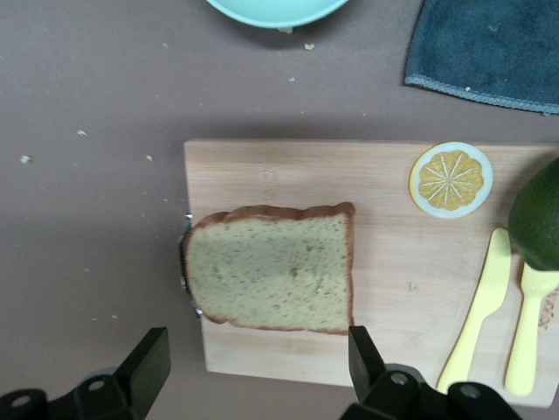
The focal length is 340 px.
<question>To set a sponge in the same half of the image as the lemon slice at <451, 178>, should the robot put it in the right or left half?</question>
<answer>right</answer>
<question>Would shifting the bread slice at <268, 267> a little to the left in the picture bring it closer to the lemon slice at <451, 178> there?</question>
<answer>no</answer>
